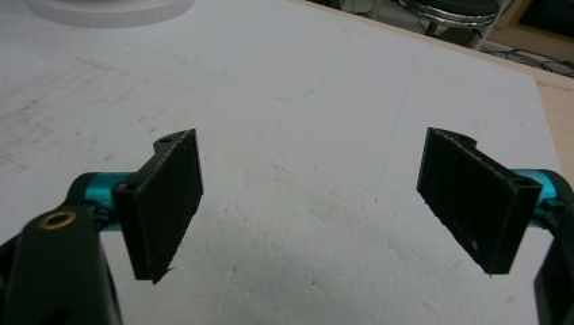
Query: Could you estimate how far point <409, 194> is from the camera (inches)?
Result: 7.1 in.
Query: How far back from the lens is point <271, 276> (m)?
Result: 0.137 m.
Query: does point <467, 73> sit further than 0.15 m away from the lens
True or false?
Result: True.
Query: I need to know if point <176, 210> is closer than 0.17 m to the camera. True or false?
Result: True.
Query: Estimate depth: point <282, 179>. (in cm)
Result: 17.8 cm.
